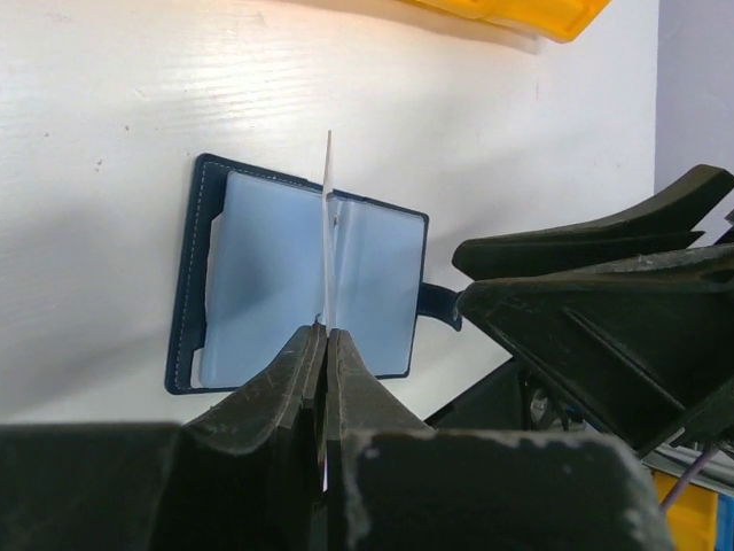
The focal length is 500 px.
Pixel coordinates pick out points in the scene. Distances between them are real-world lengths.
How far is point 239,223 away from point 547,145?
0.310 meters

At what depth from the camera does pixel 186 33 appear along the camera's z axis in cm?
19.9

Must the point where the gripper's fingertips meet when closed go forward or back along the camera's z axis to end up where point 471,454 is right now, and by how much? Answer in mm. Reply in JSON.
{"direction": "back", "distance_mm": 117}

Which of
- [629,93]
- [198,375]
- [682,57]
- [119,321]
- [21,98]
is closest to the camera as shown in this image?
[21,98]

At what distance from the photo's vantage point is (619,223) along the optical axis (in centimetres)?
22.5

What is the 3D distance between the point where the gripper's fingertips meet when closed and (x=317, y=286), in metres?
0.105

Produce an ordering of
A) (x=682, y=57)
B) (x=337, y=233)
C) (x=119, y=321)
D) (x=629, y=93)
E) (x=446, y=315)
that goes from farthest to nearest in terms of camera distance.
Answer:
(x=682, y=57), (x=629, y=93), (x=446, y=315), (x=337, y=233), (x=119, y=321)

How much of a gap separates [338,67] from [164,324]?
15.6 cm

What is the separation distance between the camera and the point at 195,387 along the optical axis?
0.212 metres

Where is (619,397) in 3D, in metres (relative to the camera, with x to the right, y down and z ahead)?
(0.089, 0.043, 0.178)

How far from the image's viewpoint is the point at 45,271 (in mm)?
170

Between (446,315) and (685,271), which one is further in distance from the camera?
(446,315)

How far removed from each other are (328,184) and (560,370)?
0.143m

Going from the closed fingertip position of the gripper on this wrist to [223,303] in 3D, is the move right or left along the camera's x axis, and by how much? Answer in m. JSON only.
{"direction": "left", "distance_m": 0.051}

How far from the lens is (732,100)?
0.593 metres

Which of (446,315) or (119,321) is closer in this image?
(119,321)

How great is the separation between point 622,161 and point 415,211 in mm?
355

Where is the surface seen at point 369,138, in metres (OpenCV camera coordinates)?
(0.001, -0.076, 0.278)

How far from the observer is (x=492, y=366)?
1.313 ft

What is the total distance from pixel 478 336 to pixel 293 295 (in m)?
0.187

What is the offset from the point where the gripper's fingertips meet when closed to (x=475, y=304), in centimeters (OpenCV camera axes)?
(5.1, -0.8, 3.2)

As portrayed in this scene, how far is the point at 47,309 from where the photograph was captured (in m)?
0.172

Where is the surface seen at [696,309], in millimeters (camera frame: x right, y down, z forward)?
(107, 11, 165)

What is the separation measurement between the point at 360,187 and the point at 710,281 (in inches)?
6.70

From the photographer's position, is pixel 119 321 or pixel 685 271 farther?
pixel 119 321

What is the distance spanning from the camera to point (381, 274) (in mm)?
284

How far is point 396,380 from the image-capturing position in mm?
316
